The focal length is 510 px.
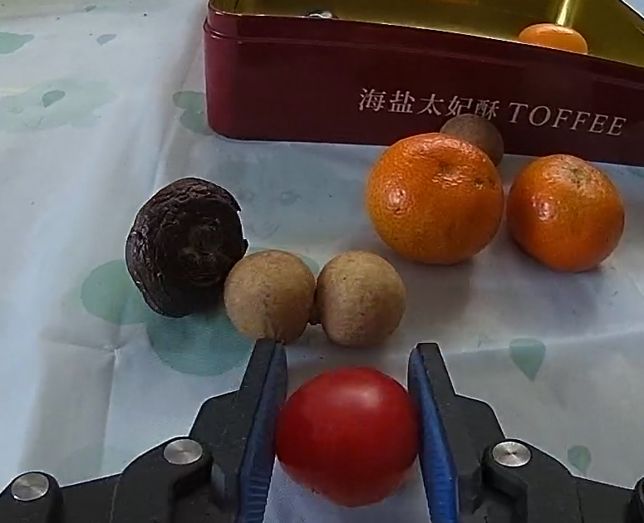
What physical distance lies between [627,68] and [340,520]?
0.642 ft

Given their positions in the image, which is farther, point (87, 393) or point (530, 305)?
point (530, 305)

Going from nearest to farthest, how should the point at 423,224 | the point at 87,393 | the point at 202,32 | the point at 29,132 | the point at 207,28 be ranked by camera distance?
the point at 87,393, the point at 423,224, the point at 207,28, the point at 29,132, the point at 202,32

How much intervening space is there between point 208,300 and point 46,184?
0.286 feet

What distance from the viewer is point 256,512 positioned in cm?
8.1

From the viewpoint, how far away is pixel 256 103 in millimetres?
184

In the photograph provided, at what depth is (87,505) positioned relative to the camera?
7.4 centimetres

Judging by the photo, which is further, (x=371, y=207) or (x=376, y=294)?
(x=371, y=207)

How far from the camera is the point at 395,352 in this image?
0.139 m

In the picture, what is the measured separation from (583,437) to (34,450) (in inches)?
5.72

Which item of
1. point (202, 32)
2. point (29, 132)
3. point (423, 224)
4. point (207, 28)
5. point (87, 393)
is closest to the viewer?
point (87, 393)

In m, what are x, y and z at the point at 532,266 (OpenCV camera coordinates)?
(0.071, 0.002, 0.163)

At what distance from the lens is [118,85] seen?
216 mm

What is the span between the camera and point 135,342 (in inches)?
5.24

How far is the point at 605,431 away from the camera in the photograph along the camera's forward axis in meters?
0.124

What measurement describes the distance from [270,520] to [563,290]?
0.116 metres

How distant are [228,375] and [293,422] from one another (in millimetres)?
35

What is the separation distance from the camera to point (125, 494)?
0.071m

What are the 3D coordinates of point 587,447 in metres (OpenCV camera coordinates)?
(0.072, 0.053, 0.121)

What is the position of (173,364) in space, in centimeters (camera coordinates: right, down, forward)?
(-4.0, 2.8, 13.0)

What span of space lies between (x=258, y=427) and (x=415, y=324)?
0.220ft

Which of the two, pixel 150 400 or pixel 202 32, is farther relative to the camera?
pixel 202 32

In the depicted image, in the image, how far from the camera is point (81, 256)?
15.0cm
